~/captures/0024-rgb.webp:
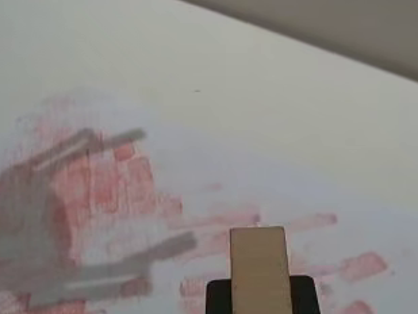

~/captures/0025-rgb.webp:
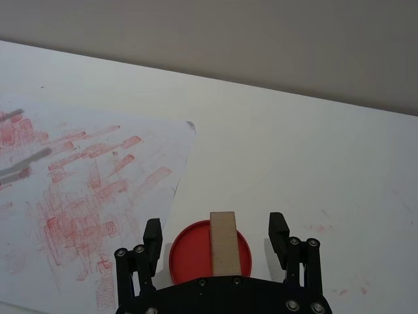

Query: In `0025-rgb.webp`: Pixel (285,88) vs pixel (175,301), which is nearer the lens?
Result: pixel (175,301)
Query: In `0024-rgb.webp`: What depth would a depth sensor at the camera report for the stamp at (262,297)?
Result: 15.7 centimeters
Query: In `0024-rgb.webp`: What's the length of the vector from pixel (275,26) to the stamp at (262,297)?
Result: 28.4 centimeters
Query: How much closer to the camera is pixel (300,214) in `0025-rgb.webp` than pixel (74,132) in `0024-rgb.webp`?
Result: 9.9 centimeters
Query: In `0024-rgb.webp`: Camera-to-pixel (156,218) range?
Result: 28.0 centimeters
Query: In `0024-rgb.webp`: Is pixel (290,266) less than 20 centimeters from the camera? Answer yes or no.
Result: no
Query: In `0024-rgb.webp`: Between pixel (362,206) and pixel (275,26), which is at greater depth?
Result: pixel (275,26)
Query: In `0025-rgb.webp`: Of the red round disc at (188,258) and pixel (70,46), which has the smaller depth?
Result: the red round disc at (188,258)
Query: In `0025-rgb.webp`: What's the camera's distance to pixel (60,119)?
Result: 30.9 centimeters
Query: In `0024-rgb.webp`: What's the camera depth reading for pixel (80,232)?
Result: 27.7 centimeters
